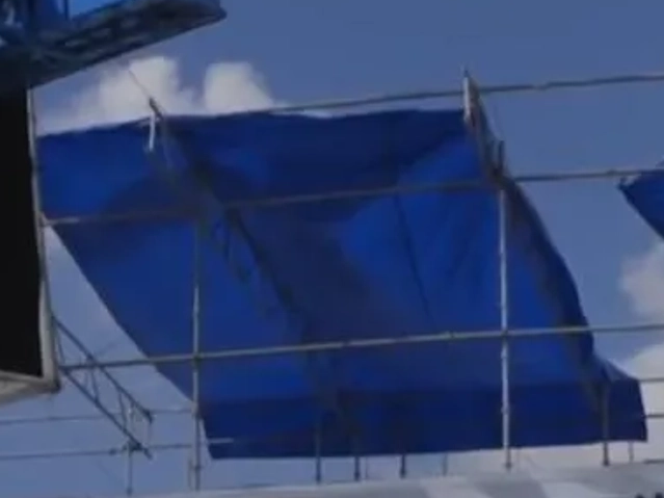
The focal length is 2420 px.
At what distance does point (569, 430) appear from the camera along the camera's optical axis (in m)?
21.7

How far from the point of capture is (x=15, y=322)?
1653cm

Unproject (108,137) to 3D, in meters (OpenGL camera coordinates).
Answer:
(-1.76, 0.88, -19.04)

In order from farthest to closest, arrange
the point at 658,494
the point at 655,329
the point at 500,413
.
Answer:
the point at 500,413 > the point at 655,329 > the point at 658,494

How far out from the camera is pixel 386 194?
1889 cm

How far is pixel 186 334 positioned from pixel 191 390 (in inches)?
19.7

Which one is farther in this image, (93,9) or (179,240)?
(179,240)

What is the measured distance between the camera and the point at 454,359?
20.9 m

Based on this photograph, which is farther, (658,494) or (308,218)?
(308,218)

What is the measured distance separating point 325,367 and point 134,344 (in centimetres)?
177

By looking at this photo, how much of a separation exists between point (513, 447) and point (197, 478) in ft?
14.6

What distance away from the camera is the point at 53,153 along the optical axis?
19.2 meters

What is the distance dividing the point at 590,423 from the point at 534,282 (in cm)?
234

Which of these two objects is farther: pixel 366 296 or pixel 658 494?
pixel 366 296

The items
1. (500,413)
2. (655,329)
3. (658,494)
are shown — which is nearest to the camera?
(658,494)

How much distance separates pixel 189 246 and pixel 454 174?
269 cm

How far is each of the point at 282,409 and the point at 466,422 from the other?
67.8 inches

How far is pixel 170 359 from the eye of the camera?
60.7 feet

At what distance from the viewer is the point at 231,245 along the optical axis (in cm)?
1993

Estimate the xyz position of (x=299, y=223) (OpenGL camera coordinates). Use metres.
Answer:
(-0.26, 0.21, -19.63)

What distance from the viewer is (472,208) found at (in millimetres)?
19316

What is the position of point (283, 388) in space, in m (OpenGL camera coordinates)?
(-0.44, -1.27, -22.05)

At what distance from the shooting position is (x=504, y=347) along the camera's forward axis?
53.6 feet
